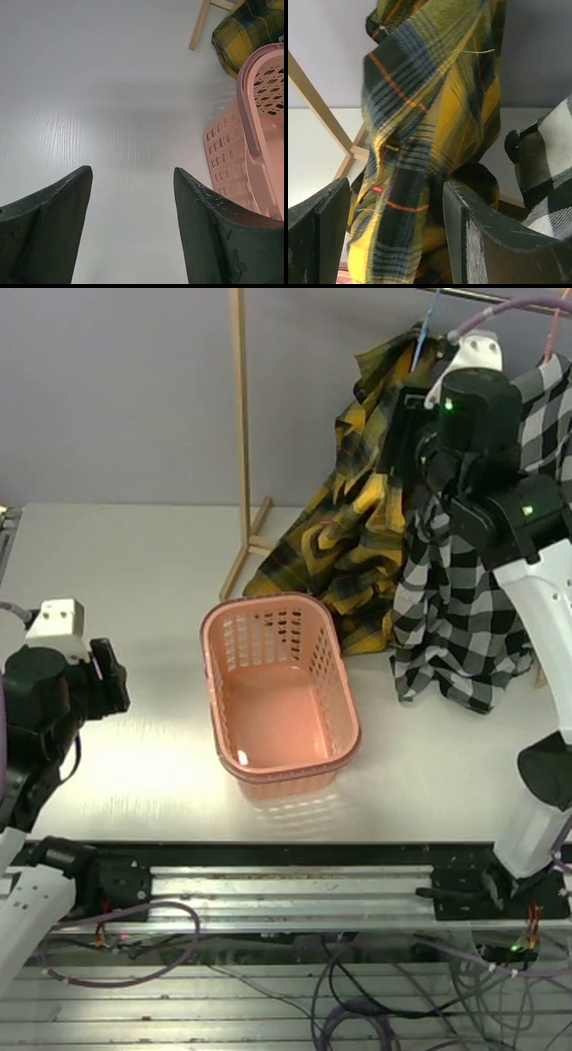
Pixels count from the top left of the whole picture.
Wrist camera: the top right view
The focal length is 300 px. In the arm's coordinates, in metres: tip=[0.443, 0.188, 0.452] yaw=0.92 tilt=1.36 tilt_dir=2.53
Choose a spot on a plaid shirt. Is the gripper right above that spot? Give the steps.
Plaid shirt: pixel (417, 143)
Going straight down, the gripper lands at: (406, 192)
Offset right in the image: about 0.008 m
Offset up in the image: about 0.025 m
Image right, in the arm's axes = (cos(yaw), sin(yaw)) = (cos(0.92), sin(0.92)) = (0.606, 0.796)
Image up, in the arm's axes = (-sin(yaw), cos(yaw)) = (-0.796, 0.606)
Move = offset right * image right + offset up * image up = 0.008 * (0.606, 0.796) + 0.025 * (-0.796, 0.606) = (-0.015, 0.022) m
Target = tip + move = (0.443, 0.188) + (-0.015, 0.022) = (0.428, 0.210) m
Distance to move = sqrt((-0.015)^2 + 0.022^2) = 0.027 m
Lined up (within 0.02 m)? 0.027 >= 0.02, so no
